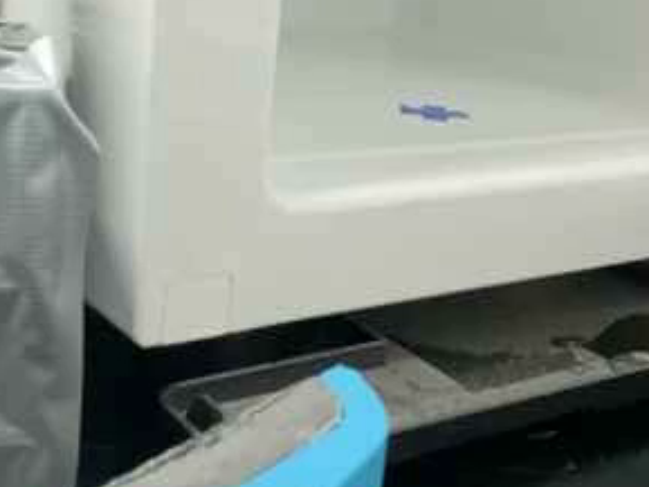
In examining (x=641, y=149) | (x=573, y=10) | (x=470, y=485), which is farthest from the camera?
(x=573, y=10)

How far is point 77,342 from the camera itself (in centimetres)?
19.9

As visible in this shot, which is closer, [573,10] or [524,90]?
[524,90]

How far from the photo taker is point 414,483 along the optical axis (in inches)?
10.39

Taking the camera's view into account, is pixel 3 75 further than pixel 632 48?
No

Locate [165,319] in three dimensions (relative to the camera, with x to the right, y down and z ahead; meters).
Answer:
(-0.038, 0.019, 0.233)

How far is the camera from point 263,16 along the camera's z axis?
224 mm

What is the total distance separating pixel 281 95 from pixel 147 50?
168 mm

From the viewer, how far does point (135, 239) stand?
22.4cm

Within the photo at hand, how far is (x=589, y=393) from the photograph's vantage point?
27.6 cm

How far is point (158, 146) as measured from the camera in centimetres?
21.9

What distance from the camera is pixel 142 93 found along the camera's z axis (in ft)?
0.703

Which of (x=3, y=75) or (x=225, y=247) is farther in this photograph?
(x=225, y=247)

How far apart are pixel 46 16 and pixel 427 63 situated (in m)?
0.269

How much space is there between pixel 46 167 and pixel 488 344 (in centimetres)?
16.9

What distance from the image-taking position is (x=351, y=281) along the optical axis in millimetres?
265

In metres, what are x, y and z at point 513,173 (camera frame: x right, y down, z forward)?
(0.054, -0.020, 0.295)

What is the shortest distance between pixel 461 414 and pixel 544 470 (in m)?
0.046

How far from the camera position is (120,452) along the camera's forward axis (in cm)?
26.2

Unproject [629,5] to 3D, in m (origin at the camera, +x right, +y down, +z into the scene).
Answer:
(0.134, -0.106, 0.461)

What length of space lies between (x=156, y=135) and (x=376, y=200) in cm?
7.0

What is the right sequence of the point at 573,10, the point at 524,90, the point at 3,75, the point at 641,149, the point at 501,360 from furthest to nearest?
the point at 573,10
the point at 524,90
the point at 641,149
the point at 501,360
the point at 3,75

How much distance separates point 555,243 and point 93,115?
0.502ft
